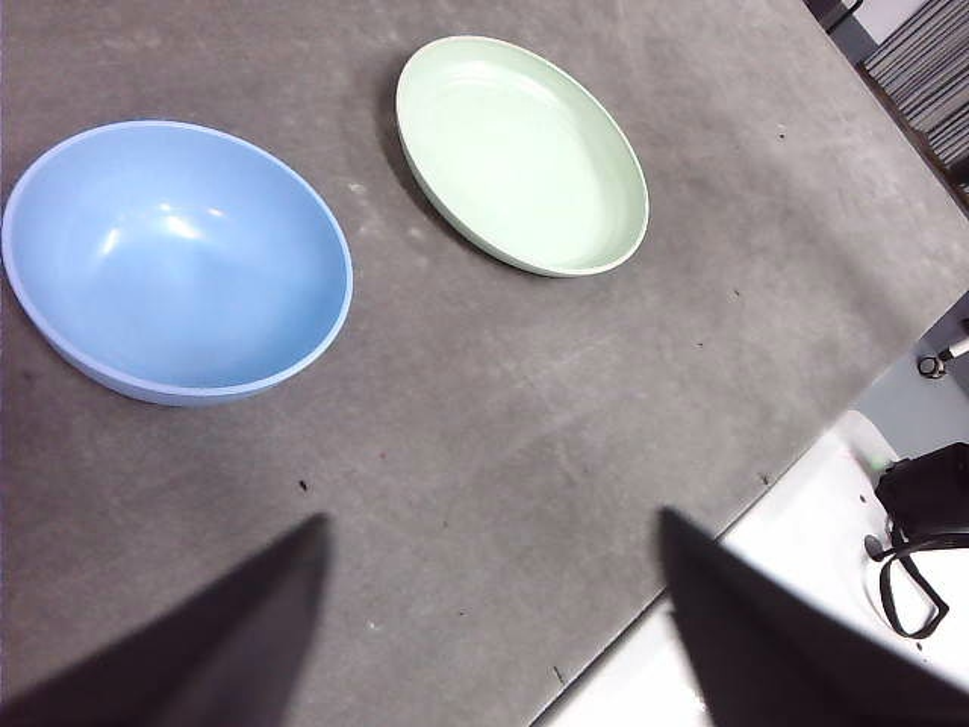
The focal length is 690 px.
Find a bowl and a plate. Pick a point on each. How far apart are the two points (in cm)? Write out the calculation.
Bowl: pixel (177, 261), depth ≈ 33.2 cm
Plate: pixel (520, 152), depth ≈ 50.1 cm
Gap in the image plane ≈ 20.0 cm
Depth gap = 50.1 − 33.2 = 16.9 cm
Straight-line distance = √(gap in the image plane² + depth gap²) = √(20.0² + 16.9²) = 26.2 cm
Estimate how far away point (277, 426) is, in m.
0.33
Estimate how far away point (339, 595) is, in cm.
31.3
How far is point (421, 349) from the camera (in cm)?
39.2
